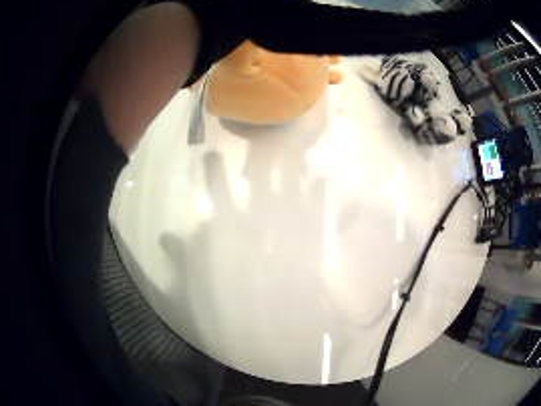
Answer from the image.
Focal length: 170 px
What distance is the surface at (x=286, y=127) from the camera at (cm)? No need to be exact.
21 centimeters from the camera.
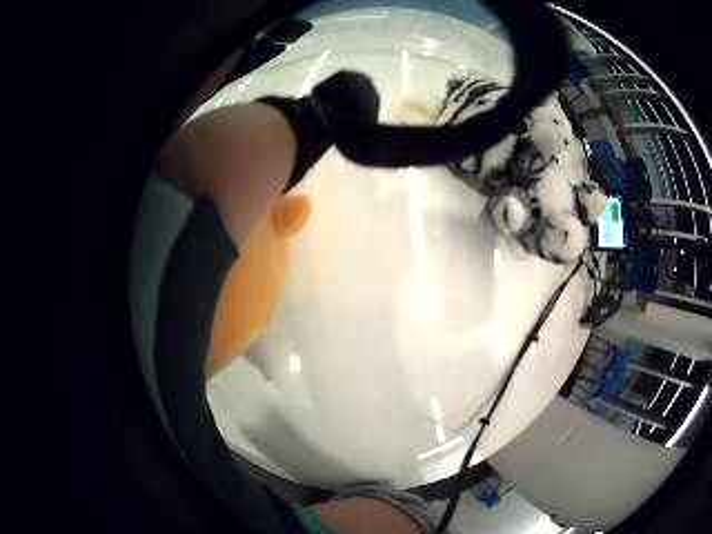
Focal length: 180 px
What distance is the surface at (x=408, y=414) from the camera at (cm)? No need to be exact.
15 centimeters from the camera.
